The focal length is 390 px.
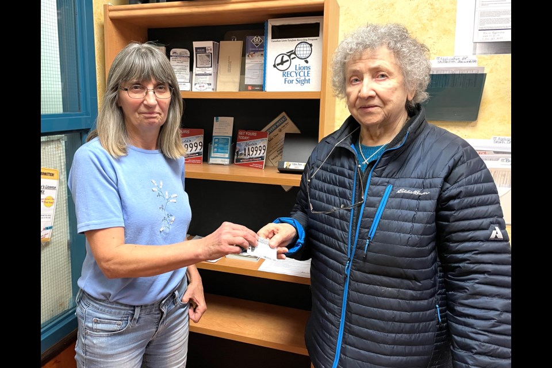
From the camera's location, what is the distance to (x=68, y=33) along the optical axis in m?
1.89

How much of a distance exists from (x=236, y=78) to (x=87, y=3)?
83 centimetres

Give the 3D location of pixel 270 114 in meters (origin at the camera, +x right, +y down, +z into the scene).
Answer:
(-0.03, -0.40, 2.19)

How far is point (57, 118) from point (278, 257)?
1.22 metres

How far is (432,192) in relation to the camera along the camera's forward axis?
1.21 meters

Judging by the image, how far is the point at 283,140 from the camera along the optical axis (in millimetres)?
2123

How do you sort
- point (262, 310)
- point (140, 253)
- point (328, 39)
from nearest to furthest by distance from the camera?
1. point (140, 253)
2. point (328, 39)
3. point (262, 310)

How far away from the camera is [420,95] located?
4.61 feet

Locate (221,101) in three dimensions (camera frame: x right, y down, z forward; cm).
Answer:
(-32, -49, 228)

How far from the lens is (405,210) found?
123 cm

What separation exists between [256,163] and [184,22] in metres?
0.86

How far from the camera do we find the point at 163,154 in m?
1.44

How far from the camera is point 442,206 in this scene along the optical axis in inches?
47.3

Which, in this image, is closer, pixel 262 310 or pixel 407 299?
pixel 407 299

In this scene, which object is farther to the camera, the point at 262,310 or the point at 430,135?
the point at 262,310

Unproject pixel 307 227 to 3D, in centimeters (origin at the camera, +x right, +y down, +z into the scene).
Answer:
(13, 17, 153)

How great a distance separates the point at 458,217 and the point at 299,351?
110 centimetres

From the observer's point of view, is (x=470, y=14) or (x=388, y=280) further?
(x=470, y=14)

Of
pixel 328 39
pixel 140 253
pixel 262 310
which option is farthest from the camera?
pixel 262 310

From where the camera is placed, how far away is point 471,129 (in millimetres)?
1887

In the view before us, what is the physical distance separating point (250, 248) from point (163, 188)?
0.38m

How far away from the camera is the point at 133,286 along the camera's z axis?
1298 mm

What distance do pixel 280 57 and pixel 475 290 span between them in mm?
1339
